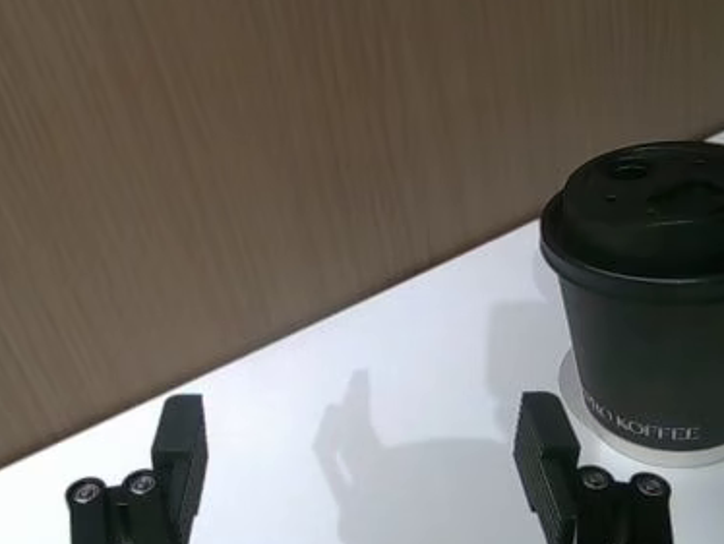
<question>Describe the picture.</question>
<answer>An open black gripper is over a white surface beside a wood-grain panel, with a lidded black coffee cup on the right.</answer>
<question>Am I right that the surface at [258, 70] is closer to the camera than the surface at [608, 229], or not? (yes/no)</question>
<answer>no</answer>
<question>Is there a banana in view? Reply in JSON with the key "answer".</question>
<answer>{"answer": "no"}</answer>
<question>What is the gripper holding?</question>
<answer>Nothing, it's empty</answer>
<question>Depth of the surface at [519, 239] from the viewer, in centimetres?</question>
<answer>47.6</answer>
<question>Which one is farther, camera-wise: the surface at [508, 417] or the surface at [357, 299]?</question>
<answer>surface at [357, 299]</answer>
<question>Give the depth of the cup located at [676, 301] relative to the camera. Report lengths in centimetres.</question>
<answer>22.5</answer>
